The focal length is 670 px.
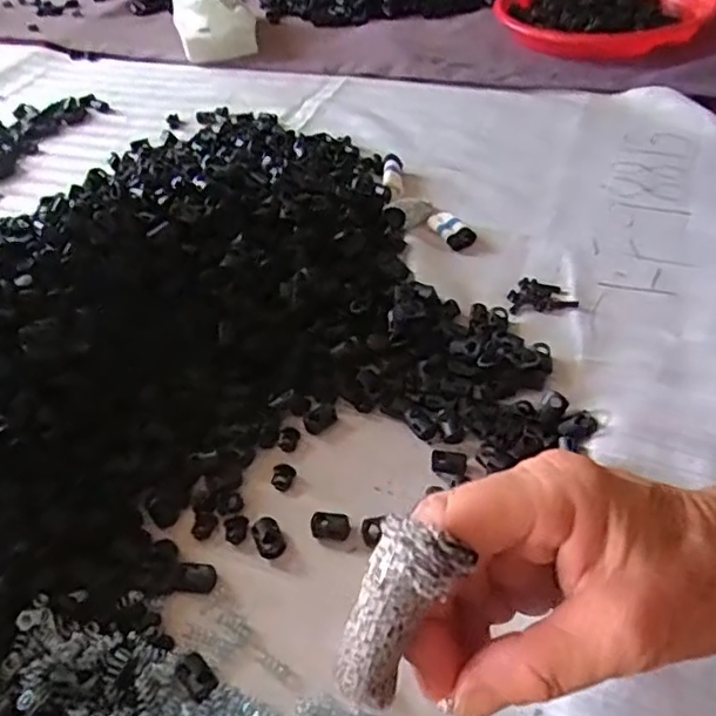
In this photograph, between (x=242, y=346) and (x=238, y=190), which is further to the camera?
(x=238, y=190)

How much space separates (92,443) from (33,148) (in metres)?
0.471

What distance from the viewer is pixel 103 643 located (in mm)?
305

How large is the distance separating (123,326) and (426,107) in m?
0.407

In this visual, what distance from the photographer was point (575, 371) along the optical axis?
404 mm

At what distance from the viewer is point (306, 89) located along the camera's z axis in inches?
28.91

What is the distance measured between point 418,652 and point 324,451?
0.199 metres

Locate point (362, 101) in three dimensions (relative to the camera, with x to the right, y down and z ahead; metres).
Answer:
(0.005, -0.268, 0.695)

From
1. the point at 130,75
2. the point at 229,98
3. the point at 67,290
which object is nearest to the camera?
the point at 67,290

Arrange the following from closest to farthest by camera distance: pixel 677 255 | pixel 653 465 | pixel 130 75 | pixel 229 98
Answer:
pixel 653 465 < pixel 677 255 < pixel 229 98 < pixel 130 75

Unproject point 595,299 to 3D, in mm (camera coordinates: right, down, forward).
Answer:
(161, -39, 446)

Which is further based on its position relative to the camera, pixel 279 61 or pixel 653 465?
pixel 279 61

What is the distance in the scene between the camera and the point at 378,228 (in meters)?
0.505

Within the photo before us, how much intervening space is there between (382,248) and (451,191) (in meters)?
0.112

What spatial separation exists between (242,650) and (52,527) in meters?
0.111

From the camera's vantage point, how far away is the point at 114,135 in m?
0.719

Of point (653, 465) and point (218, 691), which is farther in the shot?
point (653, 465)

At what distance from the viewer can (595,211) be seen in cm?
51.1

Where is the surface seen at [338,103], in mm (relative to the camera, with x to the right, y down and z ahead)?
(-20, -266, 697)

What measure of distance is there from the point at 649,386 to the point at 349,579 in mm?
204

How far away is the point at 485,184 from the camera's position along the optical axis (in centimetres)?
56.8

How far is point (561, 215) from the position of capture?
1.671 ft

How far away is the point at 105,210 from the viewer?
17.01 inches
